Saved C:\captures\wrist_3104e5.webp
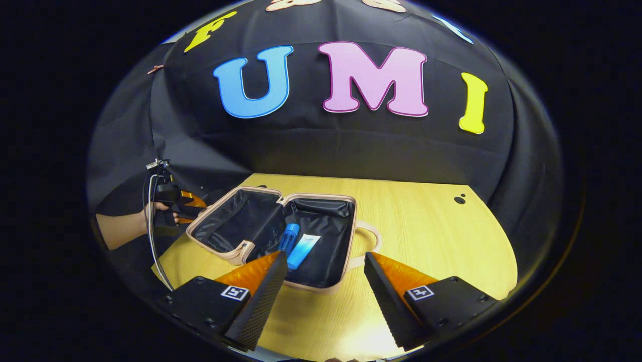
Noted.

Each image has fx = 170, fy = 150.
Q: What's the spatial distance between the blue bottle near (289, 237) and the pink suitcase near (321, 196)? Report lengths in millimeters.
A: 175
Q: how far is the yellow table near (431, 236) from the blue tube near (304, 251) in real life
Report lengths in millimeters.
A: 369
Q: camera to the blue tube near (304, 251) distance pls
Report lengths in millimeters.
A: 359
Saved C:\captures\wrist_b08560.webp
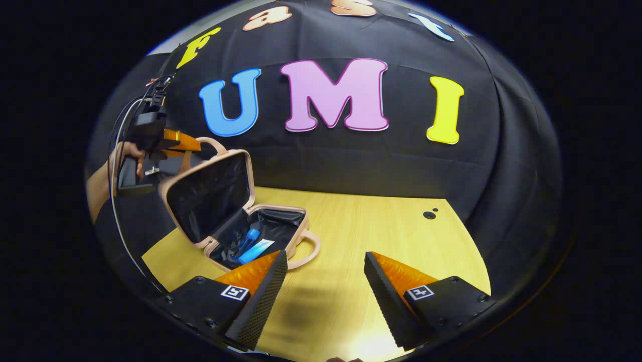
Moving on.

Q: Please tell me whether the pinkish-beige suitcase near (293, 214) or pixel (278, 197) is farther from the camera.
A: pixel (278, 197)
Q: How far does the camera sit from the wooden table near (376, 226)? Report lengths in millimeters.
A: 509
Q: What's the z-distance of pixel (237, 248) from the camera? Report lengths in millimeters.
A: 412
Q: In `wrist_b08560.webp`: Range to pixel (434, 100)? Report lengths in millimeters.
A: 380
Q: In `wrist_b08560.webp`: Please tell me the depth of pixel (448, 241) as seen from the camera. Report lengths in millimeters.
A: 378
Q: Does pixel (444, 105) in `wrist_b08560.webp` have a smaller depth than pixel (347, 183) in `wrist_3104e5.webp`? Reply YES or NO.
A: YES
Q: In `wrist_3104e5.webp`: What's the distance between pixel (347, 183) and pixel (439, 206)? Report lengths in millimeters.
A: 398
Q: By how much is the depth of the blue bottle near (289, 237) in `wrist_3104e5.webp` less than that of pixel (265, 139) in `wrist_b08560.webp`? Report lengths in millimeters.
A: 173
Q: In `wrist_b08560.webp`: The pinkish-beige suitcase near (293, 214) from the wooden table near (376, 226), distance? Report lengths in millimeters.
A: 287
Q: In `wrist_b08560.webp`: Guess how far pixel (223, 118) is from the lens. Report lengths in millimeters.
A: 511
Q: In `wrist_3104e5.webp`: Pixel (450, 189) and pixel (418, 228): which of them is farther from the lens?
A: pixel (450, 189)
